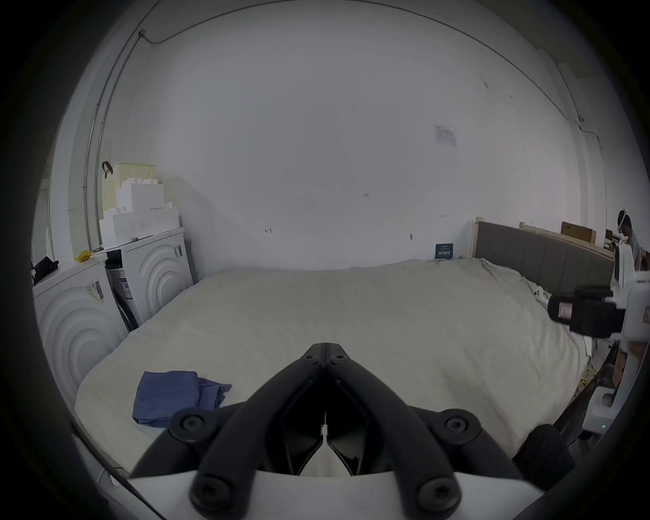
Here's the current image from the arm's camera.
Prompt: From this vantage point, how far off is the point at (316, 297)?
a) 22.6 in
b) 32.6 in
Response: b) 32.6 in

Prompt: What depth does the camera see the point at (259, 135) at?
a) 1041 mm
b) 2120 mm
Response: a) 1041 mm

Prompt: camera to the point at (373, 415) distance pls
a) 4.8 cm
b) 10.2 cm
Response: a) 4.8 cm

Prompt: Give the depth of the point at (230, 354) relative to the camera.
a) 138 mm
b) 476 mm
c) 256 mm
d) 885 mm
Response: b) 476 mm

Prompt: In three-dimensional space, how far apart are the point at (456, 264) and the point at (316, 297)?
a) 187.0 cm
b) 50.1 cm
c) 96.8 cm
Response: c) 96.8 cm

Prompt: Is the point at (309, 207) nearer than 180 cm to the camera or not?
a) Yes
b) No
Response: a) Yes

